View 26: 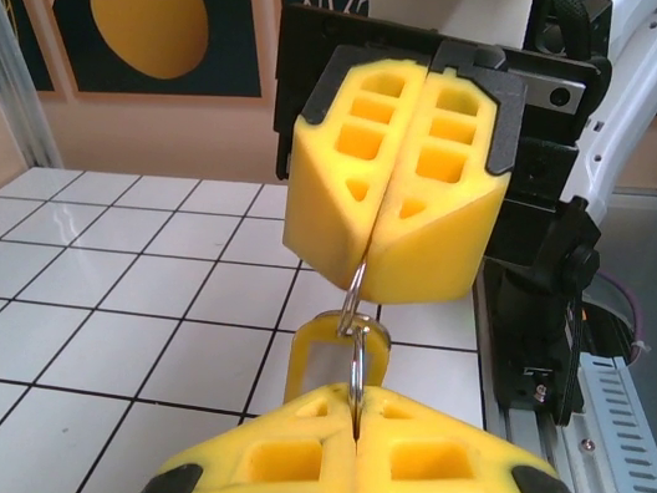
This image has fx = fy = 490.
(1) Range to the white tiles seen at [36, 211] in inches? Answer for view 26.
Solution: 27.5 in.
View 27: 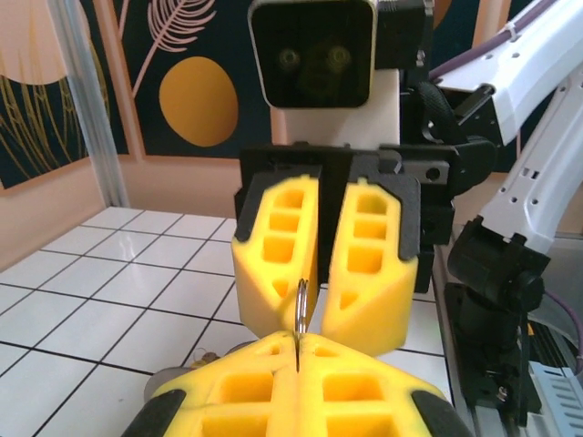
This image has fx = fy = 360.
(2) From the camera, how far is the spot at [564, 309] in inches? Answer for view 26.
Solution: 17.0 in.
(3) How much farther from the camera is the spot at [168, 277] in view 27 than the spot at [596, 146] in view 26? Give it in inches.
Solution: 7.9 in.
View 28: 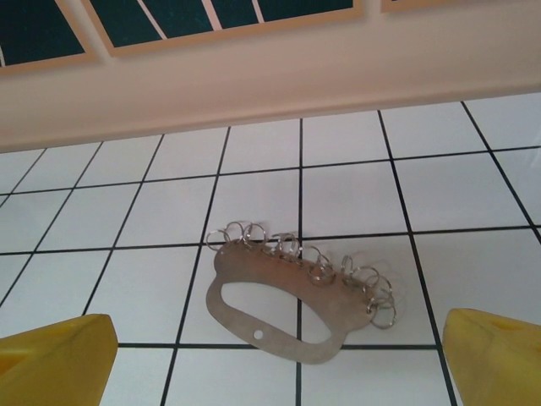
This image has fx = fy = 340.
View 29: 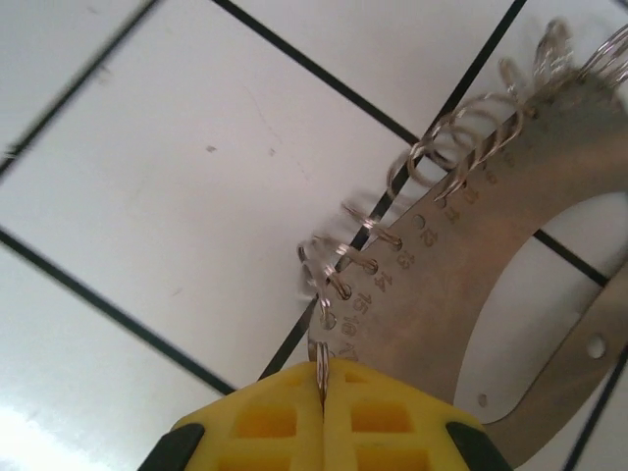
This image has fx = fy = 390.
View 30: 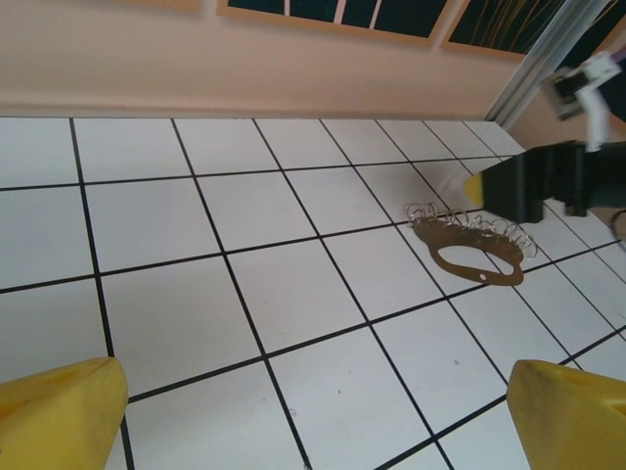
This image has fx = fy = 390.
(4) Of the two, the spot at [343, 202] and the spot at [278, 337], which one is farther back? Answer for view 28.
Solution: The spot at [343, 202].
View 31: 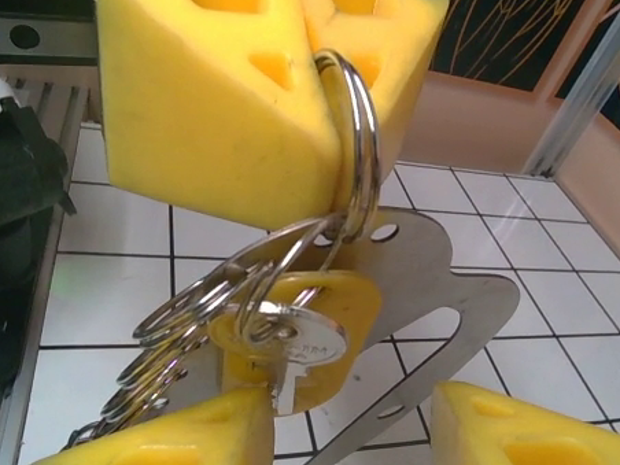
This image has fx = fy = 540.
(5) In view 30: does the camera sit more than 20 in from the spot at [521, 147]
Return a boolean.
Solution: True
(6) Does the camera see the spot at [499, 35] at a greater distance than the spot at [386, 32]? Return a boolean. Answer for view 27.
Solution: True
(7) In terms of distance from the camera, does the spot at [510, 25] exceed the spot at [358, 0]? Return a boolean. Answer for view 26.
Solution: False
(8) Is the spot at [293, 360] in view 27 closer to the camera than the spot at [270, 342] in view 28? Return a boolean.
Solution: True
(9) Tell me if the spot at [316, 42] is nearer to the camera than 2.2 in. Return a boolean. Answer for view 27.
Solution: False
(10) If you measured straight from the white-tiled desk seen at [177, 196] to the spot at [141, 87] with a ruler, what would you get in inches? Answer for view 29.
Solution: 1.4 in.
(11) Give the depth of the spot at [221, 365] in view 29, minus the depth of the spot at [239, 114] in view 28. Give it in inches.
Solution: -15.1 in.
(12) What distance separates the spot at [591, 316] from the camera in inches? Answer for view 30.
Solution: 17.3 in.
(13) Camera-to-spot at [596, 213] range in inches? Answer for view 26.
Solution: 15.1 in.
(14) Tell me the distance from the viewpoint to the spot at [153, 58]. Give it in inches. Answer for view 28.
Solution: 17.5 in.
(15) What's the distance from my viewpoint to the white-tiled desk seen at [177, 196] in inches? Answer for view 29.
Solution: 4.7 in.
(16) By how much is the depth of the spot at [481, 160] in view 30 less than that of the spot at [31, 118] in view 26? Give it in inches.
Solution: 8.3 in.
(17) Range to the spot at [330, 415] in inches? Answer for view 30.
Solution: 10.9 in.
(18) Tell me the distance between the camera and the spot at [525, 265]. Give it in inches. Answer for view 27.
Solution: 13.9 in.
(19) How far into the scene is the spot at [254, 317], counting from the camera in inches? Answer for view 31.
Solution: 3.2 in.
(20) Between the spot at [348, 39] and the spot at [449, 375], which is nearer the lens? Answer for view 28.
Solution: The spot at [449, 375].
